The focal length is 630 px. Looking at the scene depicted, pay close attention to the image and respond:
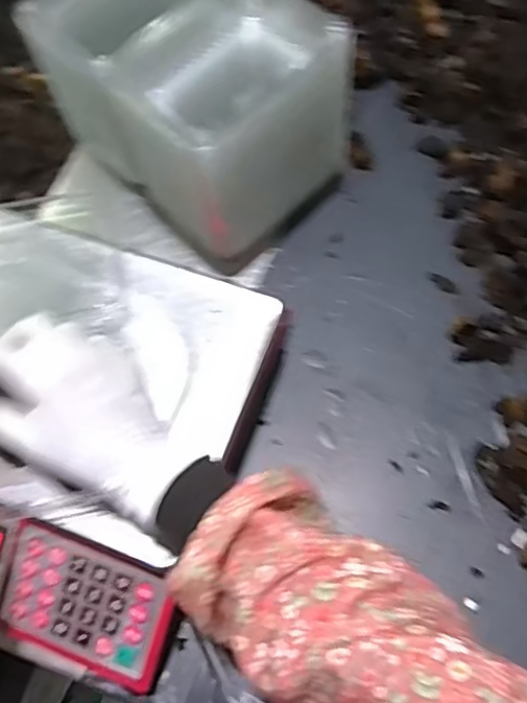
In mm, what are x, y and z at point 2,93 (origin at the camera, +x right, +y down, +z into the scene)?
(-350, -346, 829)

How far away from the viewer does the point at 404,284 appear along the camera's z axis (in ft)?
2.049

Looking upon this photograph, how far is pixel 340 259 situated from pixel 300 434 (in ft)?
0.615

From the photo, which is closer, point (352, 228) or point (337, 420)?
point (337, 420)

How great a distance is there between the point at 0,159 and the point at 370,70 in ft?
1.535

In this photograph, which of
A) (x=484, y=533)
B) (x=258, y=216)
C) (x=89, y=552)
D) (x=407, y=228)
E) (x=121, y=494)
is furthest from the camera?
(x=407, y=228)

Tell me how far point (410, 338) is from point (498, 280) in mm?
103

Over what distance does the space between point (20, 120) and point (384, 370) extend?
1.827 ft

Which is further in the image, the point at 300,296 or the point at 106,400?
the point at 300,296

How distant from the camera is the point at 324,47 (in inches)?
19.48

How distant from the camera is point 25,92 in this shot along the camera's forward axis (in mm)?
841

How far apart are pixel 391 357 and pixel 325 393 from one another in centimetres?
7.3

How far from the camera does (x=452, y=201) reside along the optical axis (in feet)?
2.117

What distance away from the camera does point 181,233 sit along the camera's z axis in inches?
24.63

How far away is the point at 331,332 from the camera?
0.607 m

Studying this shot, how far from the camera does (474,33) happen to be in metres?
0.652

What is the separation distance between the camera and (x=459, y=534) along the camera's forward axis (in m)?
0.529

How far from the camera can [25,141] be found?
78.9cm

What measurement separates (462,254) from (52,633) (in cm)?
49.2

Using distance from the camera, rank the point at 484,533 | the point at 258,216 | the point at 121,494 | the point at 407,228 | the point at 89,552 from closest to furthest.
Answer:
1. the point at 121,494
2. the point at 89,552
3. the point at 484,533
4. the point at 258,216
5. the point at 407,228

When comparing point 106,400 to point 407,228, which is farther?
point 407,228

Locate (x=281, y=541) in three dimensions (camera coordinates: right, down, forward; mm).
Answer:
(9, 98, 328)

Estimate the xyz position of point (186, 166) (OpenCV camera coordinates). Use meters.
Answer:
(-0.063, -0.151, 0.506)
